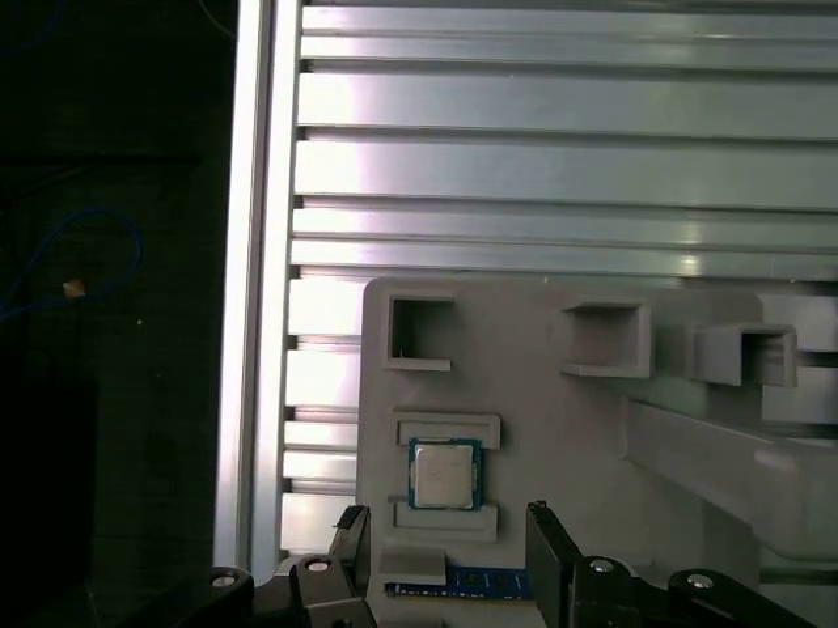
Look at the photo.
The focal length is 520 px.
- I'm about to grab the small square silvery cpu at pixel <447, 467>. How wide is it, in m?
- Just about 0.036 meters.
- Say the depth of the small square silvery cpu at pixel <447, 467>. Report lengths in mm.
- The small square silvery cpu at pixel <447, 467> sits about 266 millimeters away.
